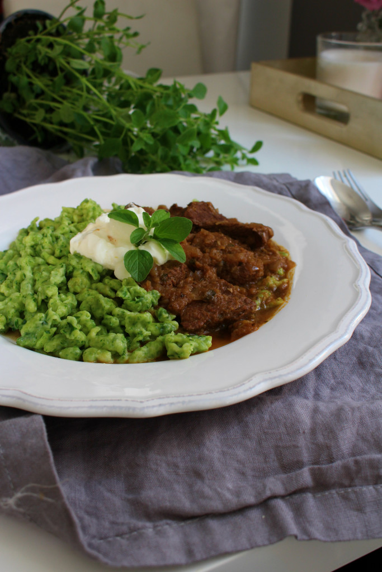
### Depth to the chunk of braised beef at pixel x=223, y=223, please. Reply in plain English.
The chunk of braised beef at pixel x=223, y=223 sits about 467 millimeters away.

### Give me the depth of the dollop of sour cream. Reply in plain English.
About 434 millimeters from the camera.

### Guess how far the green oregano leaf at pixel x=173, y=229 is from the lens. Reply in plain English.
It's roughly 423 millimeters from the lens.

### The fresh oregano sprig at pixel x=154, y=233 — depth? Reply in plain English.
Depth: 427 millimeters.

### Along the viewing direction, how far away is the spot at pixel x=175, y=404? Reply in plain English.
Around 333 millimeters.

### Depth comparison between the spot at pixel x=223, y=367 and the spot at pixel x=22, y=198: which is farther? Reply in plain English.
My answer is the spot at pixel x=22, y=198.

### How far away from the viewer does the spot at pixel x=303, y=262 sit? Reply in plain English.
Maybe 446 millimeters.

### Any idea how far the dollop of sour cream at pixel x=114, y=243 is from the green oregano leaf at pixel x=173, y=229? Reply in plain English.
It's about 36 millimeters.

